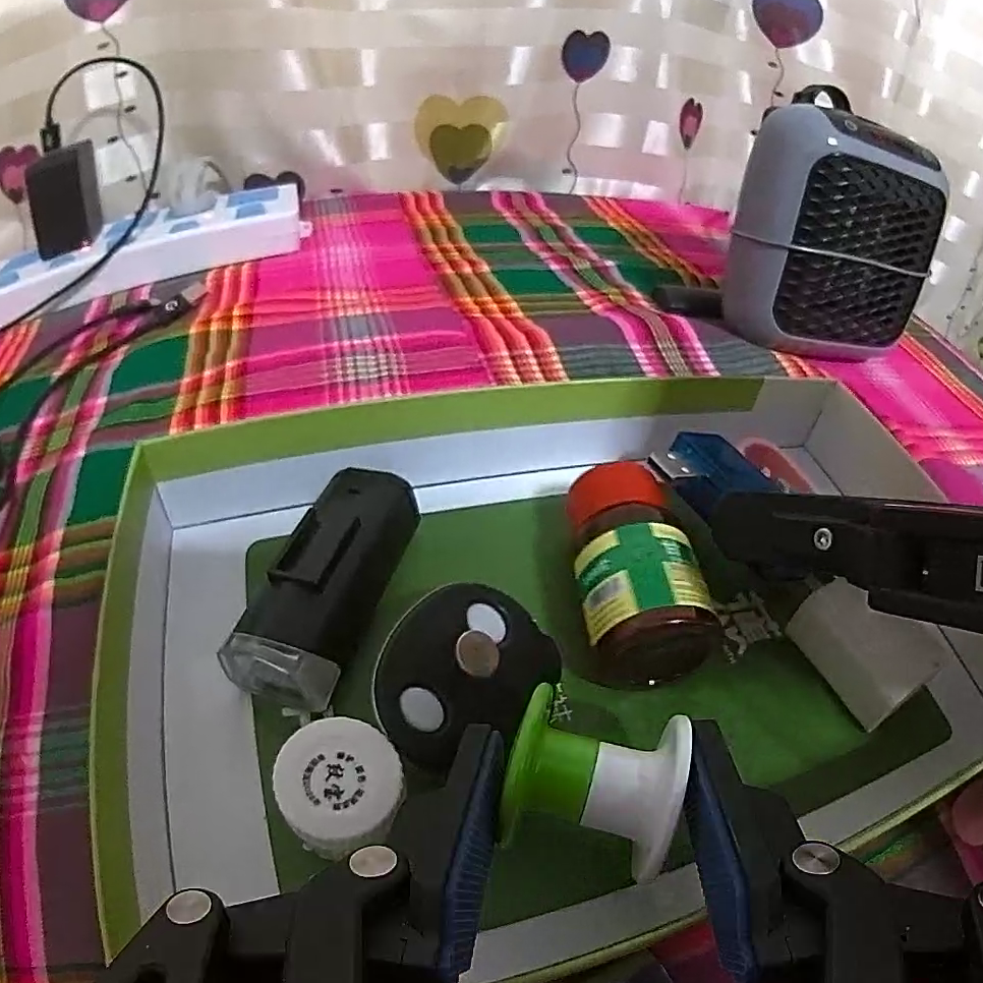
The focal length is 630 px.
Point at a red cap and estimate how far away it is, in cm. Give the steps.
Pixel: (624, 481)
Edge pixels: (566, 504), (657, 479)
Span in the image = √((657 - 566)² + (504 - 479)²) = 94 px
Actual span ≈ 2.5 cm
Distance from the camera = focal length · actual span / span in the image = 630 · 2.5 / 94 = 16.8 cm
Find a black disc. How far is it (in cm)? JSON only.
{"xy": [425, 697], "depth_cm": 12.4}
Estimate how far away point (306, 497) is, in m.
0.171
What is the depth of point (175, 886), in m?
0.102
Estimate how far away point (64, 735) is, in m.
0.116
